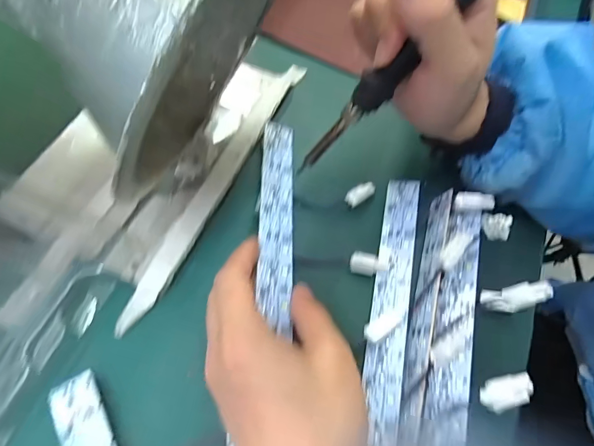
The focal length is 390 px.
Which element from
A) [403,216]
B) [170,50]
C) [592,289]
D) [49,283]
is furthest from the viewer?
[592,289]

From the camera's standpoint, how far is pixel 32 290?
0.831 feet

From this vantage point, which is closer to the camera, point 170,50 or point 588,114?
point 170,50

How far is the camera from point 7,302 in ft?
0.822

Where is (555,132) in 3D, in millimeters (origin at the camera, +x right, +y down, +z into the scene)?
(162, -57, 244)

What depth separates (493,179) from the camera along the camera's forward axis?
0.920ft

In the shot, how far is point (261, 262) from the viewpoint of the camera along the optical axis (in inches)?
9.83

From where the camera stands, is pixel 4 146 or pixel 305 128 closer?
pixel 4 146

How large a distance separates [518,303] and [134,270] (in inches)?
9.62

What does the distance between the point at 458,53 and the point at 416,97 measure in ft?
0.131

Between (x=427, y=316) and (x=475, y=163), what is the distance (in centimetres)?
12.1

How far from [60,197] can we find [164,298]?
4.09 inches

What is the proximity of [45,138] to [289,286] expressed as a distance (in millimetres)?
204

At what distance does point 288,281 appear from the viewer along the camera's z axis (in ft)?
0.817

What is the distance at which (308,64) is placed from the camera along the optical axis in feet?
1.255

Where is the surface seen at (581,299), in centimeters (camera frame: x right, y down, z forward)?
(30.0, 8.1, 41.1)

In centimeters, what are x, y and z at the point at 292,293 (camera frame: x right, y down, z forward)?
(-0.3, 4.5, 24.7)

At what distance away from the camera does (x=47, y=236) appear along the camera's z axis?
26.7 cm

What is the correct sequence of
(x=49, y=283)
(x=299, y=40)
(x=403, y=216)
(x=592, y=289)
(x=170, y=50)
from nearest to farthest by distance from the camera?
(x=170, y=50) → (x=49, y=283) → (x=403, y=216) → (x=592, y=289) → (x=299, y=40)

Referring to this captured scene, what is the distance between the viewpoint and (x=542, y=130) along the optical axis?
0.245m

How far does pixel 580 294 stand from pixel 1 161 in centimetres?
54.4

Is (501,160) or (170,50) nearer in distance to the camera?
(170,50)

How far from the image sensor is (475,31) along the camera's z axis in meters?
0.204
